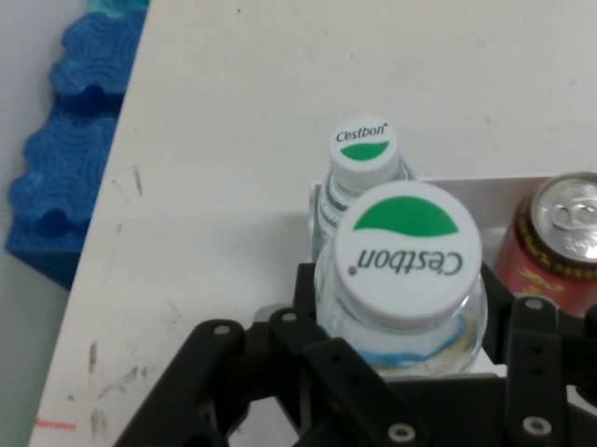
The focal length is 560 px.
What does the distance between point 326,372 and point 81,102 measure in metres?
0.593

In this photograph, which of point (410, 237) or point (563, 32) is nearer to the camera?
point (410, 237)

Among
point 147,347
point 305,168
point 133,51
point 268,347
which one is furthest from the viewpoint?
point 133,51

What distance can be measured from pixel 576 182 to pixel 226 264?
0.851ft

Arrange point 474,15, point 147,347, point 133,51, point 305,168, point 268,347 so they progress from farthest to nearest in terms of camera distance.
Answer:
point 133,51, point 474,15, point 305,168, point 147,347, point 268,347

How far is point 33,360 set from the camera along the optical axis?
62.0cm

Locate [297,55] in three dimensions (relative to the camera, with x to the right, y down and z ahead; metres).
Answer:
(-0.002, -0.161, 0.544)

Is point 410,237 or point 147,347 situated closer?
point 410,237

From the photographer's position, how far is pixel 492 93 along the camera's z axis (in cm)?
49.2

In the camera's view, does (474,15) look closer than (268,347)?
No

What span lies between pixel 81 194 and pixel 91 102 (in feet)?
0.420

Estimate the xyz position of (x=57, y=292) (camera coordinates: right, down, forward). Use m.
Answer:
(-0.281, 0.082, 0.662)

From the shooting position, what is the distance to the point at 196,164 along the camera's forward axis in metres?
0.502

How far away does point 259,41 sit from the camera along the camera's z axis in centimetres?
55.9

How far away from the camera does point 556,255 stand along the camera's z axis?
303 mm

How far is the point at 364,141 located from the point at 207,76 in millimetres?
333

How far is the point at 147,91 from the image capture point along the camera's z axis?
55.0 cm

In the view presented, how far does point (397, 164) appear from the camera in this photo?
0.266 m

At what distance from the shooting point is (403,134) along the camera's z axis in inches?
19.14

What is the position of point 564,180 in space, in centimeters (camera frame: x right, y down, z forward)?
(14.8, -2.4, 31.7)

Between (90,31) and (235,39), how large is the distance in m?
0.196

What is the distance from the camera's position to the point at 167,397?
4.53 inches

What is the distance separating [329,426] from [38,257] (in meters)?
0.564
